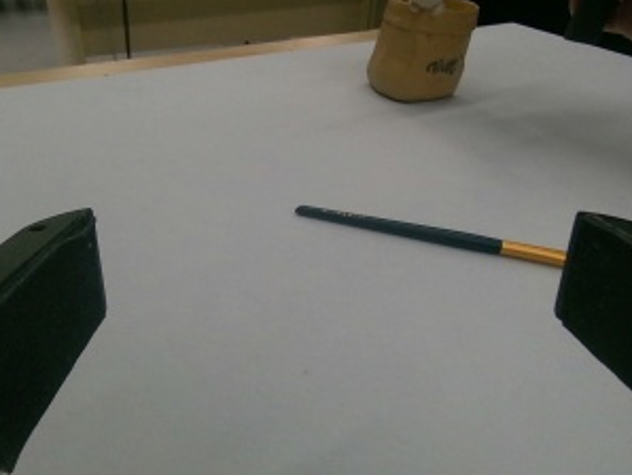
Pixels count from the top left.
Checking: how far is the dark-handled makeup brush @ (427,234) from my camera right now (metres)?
About 0.246 metres from the camera.
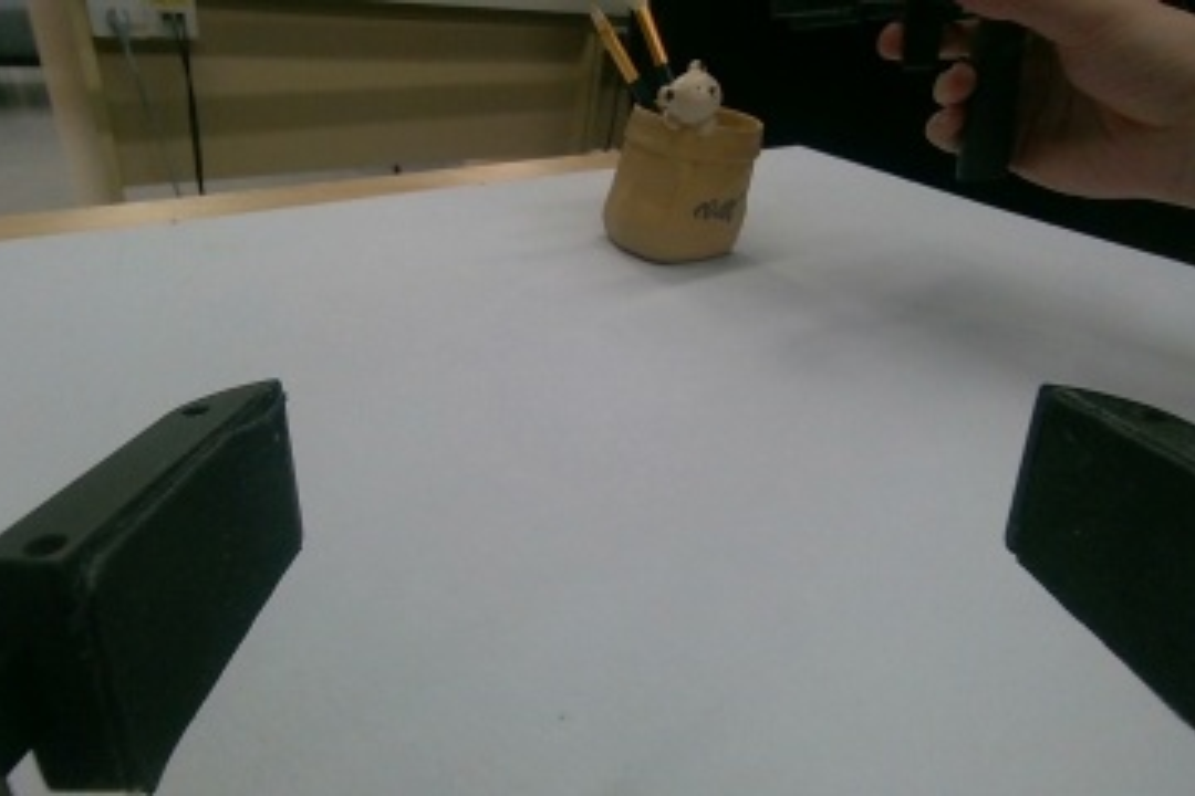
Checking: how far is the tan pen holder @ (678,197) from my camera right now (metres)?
About 0.396 metres from the camera.
